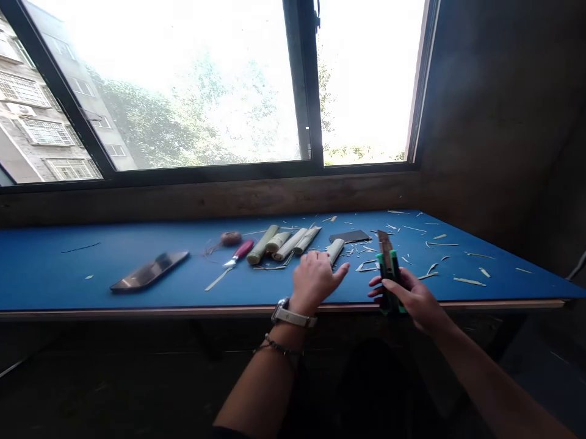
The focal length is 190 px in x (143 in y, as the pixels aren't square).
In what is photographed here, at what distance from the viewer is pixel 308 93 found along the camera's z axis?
0.69 metres

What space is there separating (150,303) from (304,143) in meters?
0.84

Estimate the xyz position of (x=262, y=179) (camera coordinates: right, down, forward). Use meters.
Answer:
(-0.134, -0.240, 0.895)

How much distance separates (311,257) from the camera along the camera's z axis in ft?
1.14

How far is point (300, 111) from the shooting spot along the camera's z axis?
2.452 feet

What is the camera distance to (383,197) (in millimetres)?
845

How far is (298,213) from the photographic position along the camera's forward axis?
0.93m

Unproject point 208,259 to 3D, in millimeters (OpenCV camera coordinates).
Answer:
(-224, 141, 540)

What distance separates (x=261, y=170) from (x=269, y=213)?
273 mm

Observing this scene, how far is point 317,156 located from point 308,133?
0.12 m

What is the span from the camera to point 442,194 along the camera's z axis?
77.9 centimetres

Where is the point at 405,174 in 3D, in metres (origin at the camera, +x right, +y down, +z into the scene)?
(0.484, -0.256, 0.776)

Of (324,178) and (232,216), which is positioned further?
(232,216)

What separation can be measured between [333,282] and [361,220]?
504 mm

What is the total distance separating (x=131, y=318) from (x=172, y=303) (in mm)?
103

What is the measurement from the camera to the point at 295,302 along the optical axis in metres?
0.27

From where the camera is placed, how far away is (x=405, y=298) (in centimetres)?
24.3

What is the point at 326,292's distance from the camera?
0.936 ft

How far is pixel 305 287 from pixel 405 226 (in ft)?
1.69
